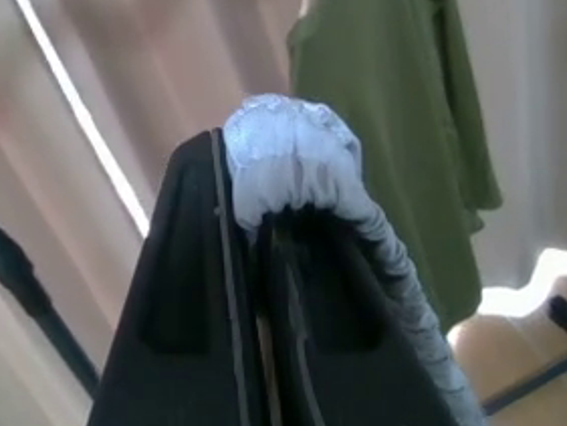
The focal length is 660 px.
Question: Is it the spot at pixel [93, 301] or the spot at pixel [517, 227] that's farther from the camera?
Answer: spot at pixel [517, 227]

Question: Quick one: depth of the spot at pixel [557, 118] (cm)? Digits only.
Answer: 101.0

Question: Report the point-to-point distance between the spot at pixel [553, 89] and the spot at pixel [23, 265]. (in cm) Digits only.
Answer: 76.6

Question: Estimate the distance that separates the spot at pixel [93, 301] and the spot at pixel [557, 118]. (in cm) Digits only.
Answer: 71.0

Question: Using depth, how far is the spot at pixel [517, 227] from the spot at pixel [495, 392] (cm)? Digits only.
Answer: 30.8

Question: Work out whether the spot at pixel [23, 265] or the spot at pixel [553, 89] is the more distant one.
Answer: spot at pixel [553, 89]

Question: Which one is deeper in the image, the spot at pixel [495, 392] or the spot at pixel [501, 91]?
Answer: spot at pixel [495, 392]

